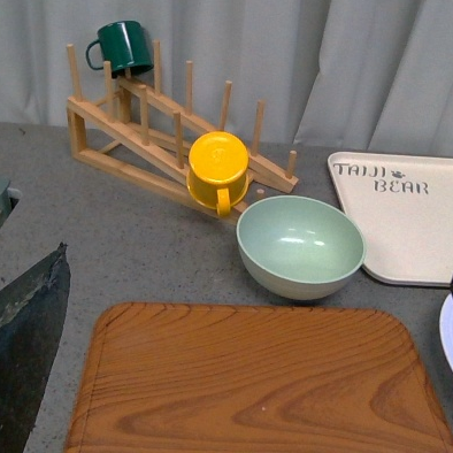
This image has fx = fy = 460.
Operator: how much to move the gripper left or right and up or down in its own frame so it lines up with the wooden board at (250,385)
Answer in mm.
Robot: right 21 mm / down 278 mm
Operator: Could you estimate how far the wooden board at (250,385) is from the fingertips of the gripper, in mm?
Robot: 328 mm
